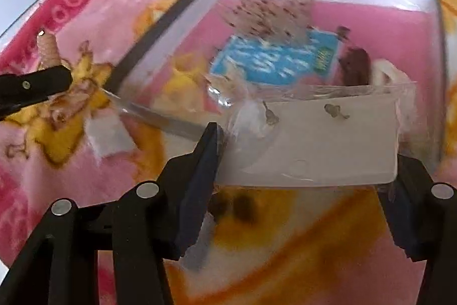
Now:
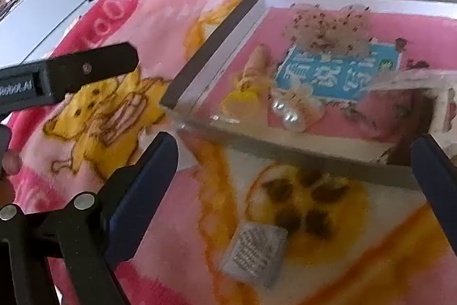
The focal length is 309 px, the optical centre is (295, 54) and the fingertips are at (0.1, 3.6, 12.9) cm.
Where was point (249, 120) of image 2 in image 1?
[187, 105]
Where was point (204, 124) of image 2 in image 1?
[144, 109]
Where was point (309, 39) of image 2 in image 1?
[250, 26]
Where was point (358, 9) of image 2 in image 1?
out of view
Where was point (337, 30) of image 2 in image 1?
[278, 17]
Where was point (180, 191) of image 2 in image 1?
[118, 174]
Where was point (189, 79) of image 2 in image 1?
[133, 65]
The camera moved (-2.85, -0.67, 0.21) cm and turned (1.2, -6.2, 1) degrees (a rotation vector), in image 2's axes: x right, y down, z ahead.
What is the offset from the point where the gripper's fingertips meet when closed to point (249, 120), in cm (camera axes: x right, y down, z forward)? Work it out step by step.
In image 1: (187, 105)
Lens distortion: too large to triangulate
Depth by eye ~ 27.5 cm
Right of the camera = (x - centre x) * depth / focal length = (249 - 295) * 27.5 / 309 = -4.1 cm
Down from the camera = (y - centre y) * depth / focal length = (120 - 54) * 27.5 / 309 = 5.9 cm
From the fingertips = (right, down, depth) - fingertips = (-4.1, 5.9, 27.5) - (0.1, 3.6, 12.9) = (-4.2, 2.3, 14.6) cm
Between the fingers? no
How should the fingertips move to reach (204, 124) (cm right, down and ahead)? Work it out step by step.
In image 1: (144, 109)
Lens distortion: too large to triangulate
Depth by eye ~ 25.2 cm
Right of the camera ~ -7.8 cm
Down from the camera ~ 6.0 cm
From the fingertips = (right, down, depth) - fingertips = (-7.8, 6.0, 25.2) - (0.1, 3.6, 12.9) = (-7.9, 2.4, 12.3) cm
Between the fingers? no
